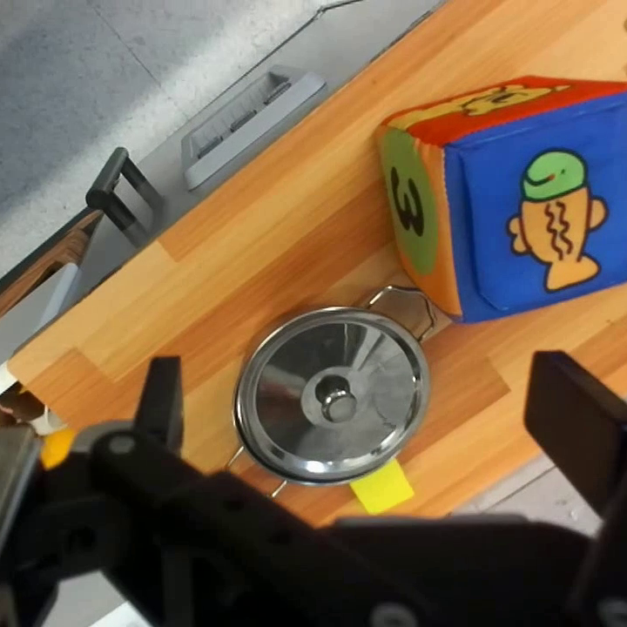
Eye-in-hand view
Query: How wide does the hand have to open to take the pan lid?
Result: approx. 9.9 cm
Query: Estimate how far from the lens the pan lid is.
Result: approx. 33.8 cm
